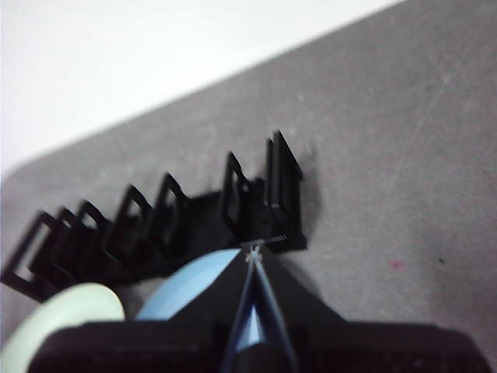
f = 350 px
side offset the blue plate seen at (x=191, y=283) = 2.8 in to the left.
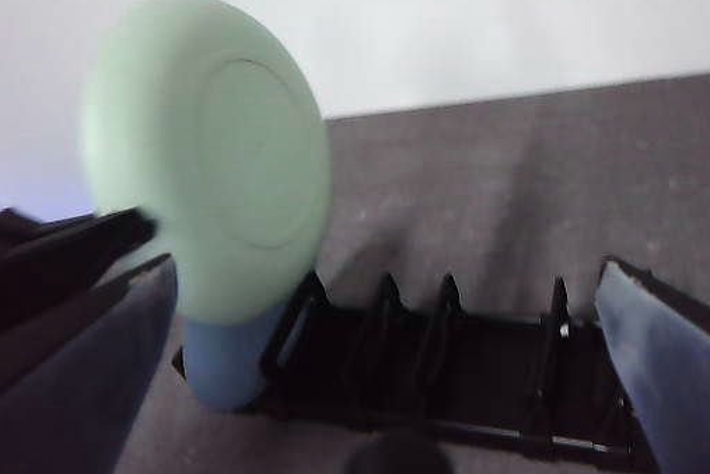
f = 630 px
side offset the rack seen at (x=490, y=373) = 3.4 in to the right.
